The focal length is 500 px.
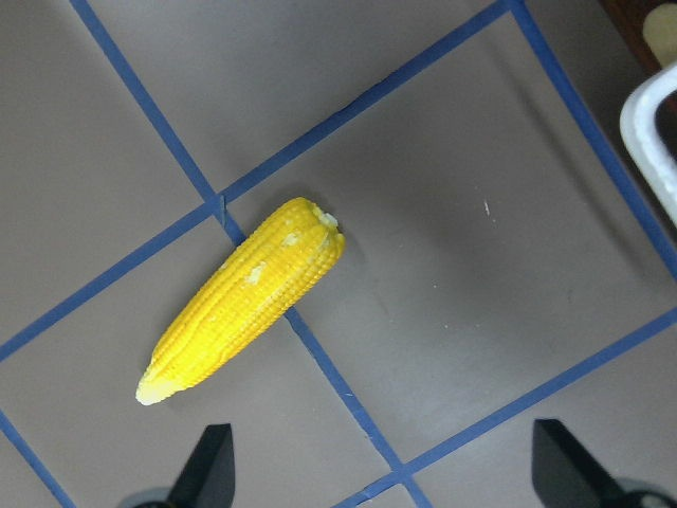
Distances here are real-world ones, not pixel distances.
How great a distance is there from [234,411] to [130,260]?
143 millimetres

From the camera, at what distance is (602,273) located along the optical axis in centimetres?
35.4

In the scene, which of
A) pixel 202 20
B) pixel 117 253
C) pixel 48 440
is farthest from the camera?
pixel 48 440

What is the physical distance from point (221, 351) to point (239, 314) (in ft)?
0.105

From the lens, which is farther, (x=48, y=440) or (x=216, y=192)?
(x=48, y=440)

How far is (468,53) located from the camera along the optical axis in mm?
329

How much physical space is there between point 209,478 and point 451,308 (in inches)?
10.76

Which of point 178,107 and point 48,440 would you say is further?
point 48,440

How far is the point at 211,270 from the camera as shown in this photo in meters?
0.370

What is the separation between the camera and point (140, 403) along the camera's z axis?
0.399 metres

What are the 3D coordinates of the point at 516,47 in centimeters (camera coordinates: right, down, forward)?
(11.2, -13.7, 32.6)

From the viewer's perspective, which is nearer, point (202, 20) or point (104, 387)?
point (202, 20)

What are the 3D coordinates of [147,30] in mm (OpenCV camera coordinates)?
(-136, -153, 337)

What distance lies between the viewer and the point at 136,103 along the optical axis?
34.7cm

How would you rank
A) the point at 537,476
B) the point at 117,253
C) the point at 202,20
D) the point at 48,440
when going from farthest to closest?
the point at 48,440 → the point at 117,253 → the point at 202,20 → the point at 537,476

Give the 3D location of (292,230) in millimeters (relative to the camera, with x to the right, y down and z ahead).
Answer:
(-37, -16, 337)

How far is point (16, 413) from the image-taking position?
40.6 centimetres

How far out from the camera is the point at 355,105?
0.340m

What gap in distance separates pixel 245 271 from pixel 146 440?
0.597 ft

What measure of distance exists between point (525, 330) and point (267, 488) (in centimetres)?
24.3

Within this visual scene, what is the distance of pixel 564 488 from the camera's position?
4.71 inches

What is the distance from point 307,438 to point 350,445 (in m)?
0.035

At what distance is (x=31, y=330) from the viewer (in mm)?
388
